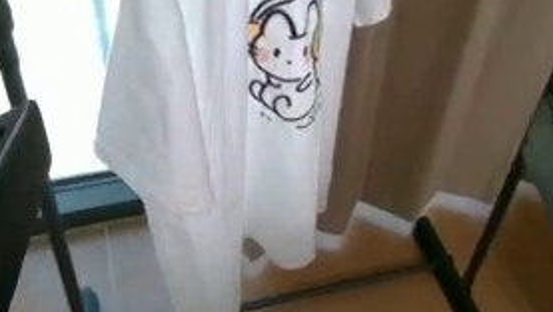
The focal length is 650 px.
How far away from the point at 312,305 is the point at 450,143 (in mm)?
438

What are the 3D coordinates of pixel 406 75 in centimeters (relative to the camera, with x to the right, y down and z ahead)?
(23.6, -15.0, 122.1)

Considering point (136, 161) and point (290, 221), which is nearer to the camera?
point (136, 161)

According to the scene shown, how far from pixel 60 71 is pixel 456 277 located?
913mm

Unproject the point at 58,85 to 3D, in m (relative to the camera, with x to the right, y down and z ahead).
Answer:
(-0.446, -0.146, 1.319)

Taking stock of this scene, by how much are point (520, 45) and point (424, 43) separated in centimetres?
20.4

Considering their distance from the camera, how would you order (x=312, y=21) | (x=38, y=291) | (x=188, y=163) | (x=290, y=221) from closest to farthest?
(x=188, y=163), (x=312, y=21), (x=290, y=221), (x=38, y=291)

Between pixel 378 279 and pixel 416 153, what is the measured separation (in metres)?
0.280

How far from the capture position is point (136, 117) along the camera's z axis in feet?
1.860

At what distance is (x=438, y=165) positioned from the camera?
1.369 meters

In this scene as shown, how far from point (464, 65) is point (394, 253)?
482mm

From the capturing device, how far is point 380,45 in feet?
3.698

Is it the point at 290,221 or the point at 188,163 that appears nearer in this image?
the point at 188,163

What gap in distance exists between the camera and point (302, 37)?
0.737 metres

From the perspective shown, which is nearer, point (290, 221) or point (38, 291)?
point (290, 221)

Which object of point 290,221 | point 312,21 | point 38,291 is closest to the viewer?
point 312,21

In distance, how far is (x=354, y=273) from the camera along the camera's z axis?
1426mm

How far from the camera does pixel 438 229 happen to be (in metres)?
1.507

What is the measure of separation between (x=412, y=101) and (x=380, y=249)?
14.78 inches

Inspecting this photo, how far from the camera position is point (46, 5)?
117.9cm

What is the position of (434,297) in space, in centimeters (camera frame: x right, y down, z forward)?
(32.7, 29.3, 139.3)

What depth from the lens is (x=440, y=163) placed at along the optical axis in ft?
4.542

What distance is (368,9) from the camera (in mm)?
886
